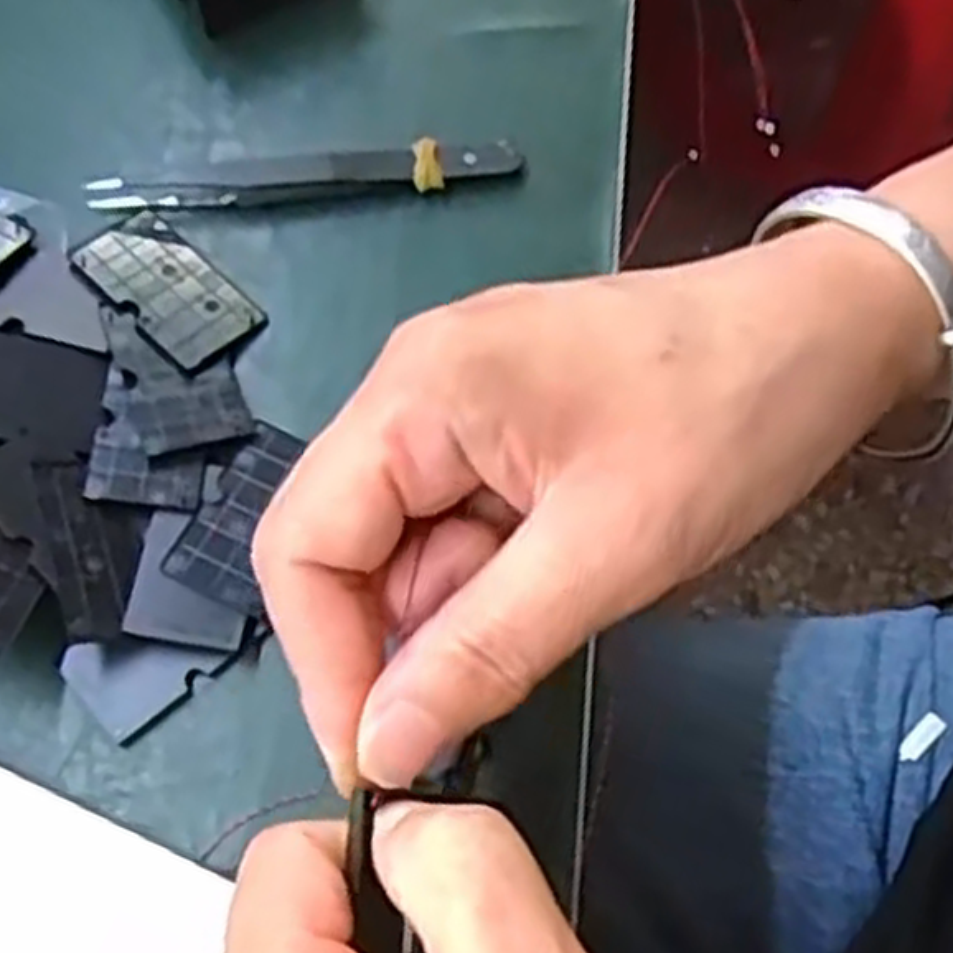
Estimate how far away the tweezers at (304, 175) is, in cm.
34.2
